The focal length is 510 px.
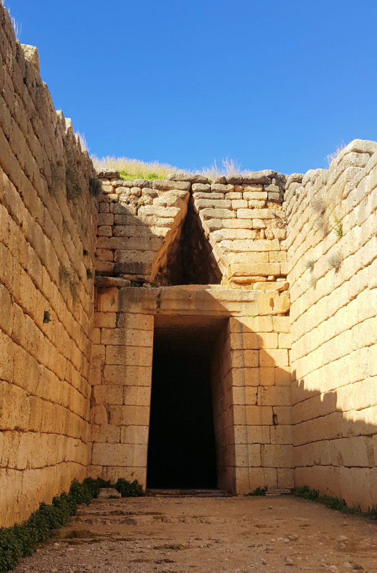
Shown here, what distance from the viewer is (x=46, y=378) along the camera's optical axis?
18.9 ft

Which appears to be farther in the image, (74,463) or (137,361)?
(137,361)

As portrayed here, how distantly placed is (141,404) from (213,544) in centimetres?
409

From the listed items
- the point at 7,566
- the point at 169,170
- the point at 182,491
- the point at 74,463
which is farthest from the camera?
the point at 169,170

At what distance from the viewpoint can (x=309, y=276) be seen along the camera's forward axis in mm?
8414

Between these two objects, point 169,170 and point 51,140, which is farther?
point 169,170

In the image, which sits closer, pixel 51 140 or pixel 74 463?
pixel 51 140

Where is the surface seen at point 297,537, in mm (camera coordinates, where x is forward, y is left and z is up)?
(5188, -1110, -2546)

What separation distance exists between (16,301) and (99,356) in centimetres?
451

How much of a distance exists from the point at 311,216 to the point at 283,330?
216cm

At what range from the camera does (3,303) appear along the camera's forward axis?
432cm

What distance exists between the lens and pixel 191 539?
16.9 ft

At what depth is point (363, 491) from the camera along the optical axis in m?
6.20

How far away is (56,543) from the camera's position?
475cm

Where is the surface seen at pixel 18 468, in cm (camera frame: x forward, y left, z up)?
(468, 156, -166)

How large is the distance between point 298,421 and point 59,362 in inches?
169

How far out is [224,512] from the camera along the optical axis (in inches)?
265

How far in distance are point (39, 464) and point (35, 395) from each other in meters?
0.77

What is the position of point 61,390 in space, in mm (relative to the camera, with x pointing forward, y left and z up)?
(6547, 1623, -1336)

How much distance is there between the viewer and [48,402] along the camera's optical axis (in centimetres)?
585

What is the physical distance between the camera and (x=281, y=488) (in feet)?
28.0

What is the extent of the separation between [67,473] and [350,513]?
370cm

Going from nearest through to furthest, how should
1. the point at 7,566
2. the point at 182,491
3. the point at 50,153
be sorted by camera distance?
1. the point at 7,566
2. the point at 50,153
3. the point at 182,491
